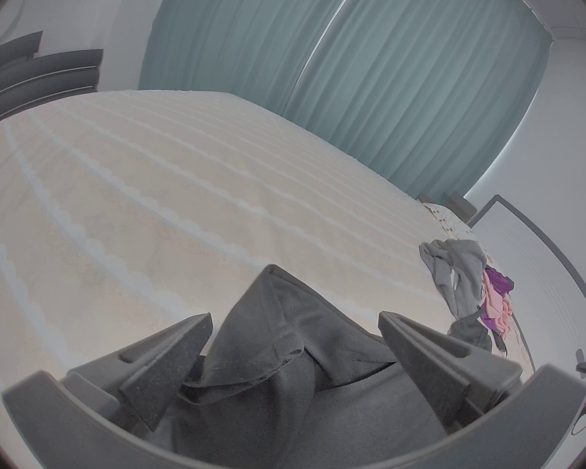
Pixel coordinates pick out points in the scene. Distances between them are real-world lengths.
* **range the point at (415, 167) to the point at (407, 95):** 560 mm
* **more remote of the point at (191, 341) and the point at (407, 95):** the point at (407, 95)
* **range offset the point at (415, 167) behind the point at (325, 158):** 605 mm
